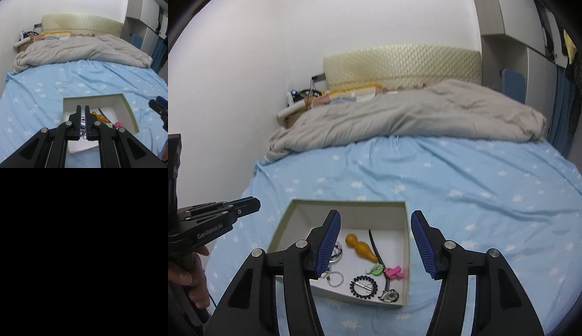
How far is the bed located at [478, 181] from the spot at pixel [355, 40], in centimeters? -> 175.0 cm
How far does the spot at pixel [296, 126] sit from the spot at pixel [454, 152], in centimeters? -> 80.8 cm
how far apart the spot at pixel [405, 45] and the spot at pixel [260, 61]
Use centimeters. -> 142.0 cm
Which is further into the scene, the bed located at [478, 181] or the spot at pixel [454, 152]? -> the spot at pixel [454, 152]
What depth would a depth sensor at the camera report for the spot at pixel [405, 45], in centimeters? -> 120.9 cm
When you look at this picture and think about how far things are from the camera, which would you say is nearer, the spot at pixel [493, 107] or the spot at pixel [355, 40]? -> the spot at pixel [493, 107]
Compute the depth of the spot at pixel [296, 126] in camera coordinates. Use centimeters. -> 80.6 cm
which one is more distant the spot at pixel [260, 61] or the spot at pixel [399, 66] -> the spot at pixel [399, 66]
